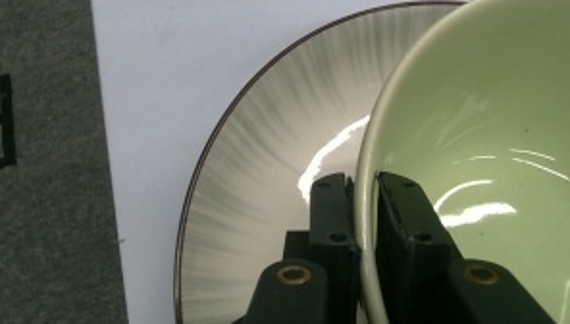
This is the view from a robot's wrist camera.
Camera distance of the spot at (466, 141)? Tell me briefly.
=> Depth: 12.5 cm.
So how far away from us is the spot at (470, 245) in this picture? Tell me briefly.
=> Depth: 12.9 cm.
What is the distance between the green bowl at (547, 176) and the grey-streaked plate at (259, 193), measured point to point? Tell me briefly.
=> I get 9.2 cm.
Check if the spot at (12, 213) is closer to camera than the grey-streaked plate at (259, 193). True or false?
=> false
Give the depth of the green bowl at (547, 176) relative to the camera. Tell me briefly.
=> Looks like 12.5 cm.
